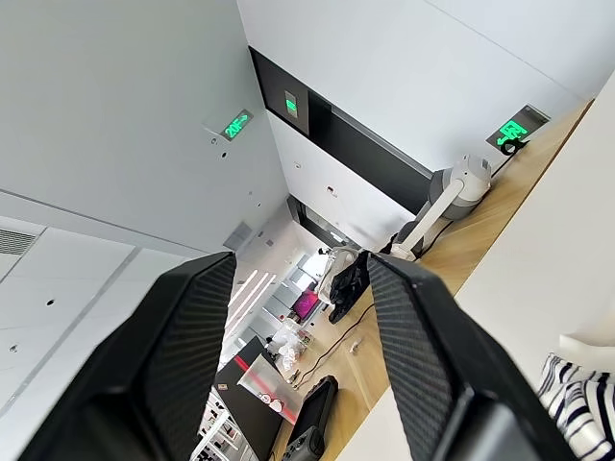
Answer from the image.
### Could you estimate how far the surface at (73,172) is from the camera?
About 162.4 centimetres

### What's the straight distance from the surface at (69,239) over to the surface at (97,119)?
About 84.7 centimetres

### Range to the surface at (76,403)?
About 4.7 centimetres

